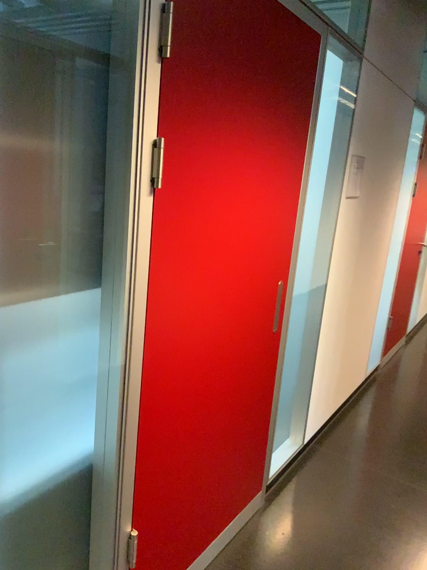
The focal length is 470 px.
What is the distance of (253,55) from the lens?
1.47 meters

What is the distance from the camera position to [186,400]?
1.56 m

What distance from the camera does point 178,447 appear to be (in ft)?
5.14

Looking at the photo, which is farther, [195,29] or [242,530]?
[242,530]

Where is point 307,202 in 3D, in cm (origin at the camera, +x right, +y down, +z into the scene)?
(46, -37, 229)

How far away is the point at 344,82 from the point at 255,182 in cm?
105

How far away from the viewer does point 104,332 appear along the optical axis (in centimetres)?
125

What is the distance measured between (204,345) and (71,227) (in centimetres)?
65

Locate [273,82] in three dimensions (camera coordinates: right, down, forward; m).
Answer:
(0.21, -0.67, 1.61)

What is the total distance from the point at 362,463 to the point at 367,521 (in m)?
0.50

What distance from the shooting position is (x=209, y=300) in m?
1.54

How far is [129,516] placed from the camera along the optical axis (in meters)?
1.37

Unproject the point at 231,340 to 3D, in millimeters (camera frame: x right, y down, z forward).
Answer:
(68, 227, 1735)

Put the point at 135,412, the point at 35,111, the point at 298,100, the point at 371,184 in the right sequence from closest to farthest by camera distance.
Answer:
the point at 35,111 < the point at 135,412 < the point at 298,100 < the point at 371,184

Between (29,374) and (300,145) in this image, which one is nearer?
(29,374)

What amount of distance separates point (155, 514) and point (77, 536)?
263 millimetres

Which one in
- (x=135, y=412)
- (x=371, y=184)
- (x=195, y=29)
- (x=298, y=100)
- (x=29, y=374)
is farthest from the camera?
(x=371, y=184)

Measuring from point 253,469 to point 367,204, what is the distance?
167 cm

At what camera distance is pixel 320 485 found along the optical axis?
2.49 metres

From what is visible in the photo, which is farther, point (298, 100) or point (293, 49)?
point (298, 100)

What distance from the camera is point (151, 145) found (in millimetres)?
1158

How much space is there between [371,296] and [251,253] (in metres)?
1.99

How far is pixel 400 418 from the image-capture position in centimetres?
331
